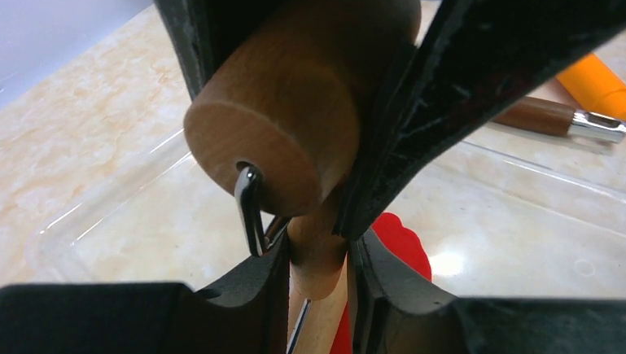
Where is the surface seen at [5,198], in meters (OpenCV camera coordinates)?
(-0.273, 0.020, 0.318)

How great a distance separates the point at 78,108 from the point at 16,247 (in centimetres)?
19.0

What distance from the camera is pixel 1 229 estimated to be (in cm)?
29.4

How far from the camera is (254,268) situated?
3.60 inches

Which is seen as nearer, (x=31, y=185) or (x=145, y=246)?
(x=145, y=246)

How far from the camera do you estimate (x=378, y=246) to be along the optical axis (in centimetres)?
11.0

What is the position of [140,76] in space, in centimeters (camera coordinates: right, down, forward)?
(-21.3, -12.5, 43.9)

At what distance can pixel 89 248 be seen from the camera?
0.268 metres

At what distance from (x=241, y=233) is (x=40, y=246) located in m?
0.160

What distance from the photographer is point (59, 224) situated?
0.947 ft

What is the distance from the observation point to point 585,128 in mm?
261

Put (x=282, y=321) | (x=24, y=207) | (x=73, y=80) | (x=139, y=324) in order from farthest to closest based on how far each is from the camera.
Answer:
(x=73, y=80) → (x=24, y=207) → (x=282, y=321) → (x=139, y=324)

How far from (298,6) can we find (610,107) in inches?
12.27

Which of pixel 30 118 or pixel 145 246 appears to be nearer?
pixel 145 246

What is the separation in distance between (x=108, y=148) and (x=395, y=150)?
1.192 feet

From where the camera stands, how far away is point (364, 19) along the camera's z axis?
6.2 cm

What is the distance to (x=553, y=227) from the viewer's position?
227 millimetres

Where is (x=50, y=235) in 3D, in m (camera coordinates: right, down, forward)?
(-0.207, 0.046, 0.282)

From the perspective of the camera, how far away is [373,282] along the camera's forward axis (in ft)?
0.278

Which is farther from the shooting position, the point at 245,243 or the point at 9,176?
the point at 9,176

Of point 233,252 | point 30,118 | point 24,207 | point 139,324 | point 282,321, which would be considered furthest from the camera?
point 30,118

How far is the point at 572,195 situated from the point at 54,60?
634mm
